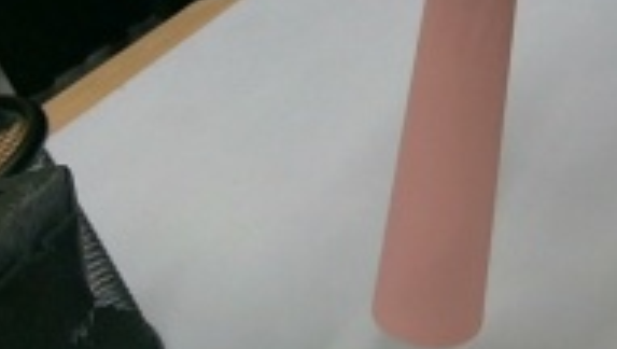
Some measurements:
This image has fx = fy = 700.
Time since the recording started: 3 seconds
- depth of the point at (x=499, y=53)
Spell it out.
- Sixteen centimetres
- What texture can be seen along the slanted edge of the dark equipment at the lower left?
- Fine ridges
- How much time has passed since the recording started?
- 3 seconds have passed since the recording started.
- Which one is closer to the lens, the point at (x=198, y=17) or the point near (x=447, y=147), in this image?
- The point near (x=447, y=147)
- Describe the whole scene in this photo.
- A smooth pinkish object with a rounded lower end extends down from the top edge over a plain white surface. A light wood-coloured strip runs along the upper left edge of the surface, with a dark area beyond it. Dark equipment, probably part of the gripper, fills the lower left corner.
